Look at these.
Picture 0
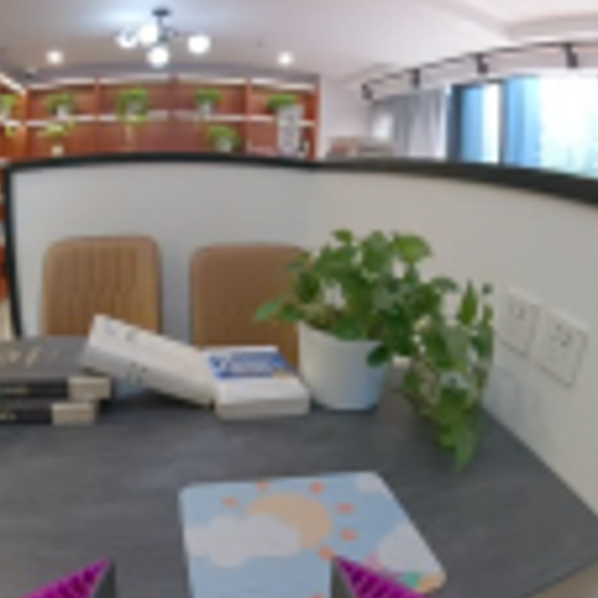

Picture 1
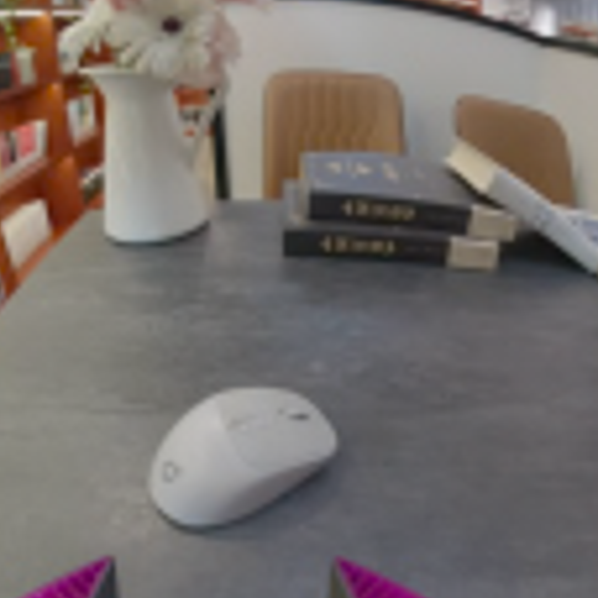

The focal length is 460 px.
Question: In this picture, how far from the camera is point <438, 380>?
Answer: approximately 321 mm

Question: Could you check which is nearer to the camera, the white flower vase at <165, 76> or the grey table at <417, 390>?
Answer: the grey table

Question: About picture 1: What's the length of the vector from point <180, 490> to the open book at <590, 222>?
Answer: approximately 684 mm

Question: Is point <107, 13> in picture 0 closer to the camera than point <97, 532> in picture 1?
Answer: no

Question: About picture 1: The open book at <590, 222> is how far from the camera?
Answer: approximately 594 mm

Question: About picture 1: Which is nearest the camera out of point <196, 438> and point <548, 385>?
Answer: point <196, 438>

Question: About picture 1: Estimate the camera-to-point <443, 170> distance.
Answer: approximately 565 mm

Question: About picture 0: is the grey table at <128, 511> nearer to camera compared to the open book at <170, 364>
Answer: yes

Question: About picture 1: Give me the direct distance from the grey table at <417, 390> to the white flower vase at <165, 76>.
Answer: approximately 346 mm

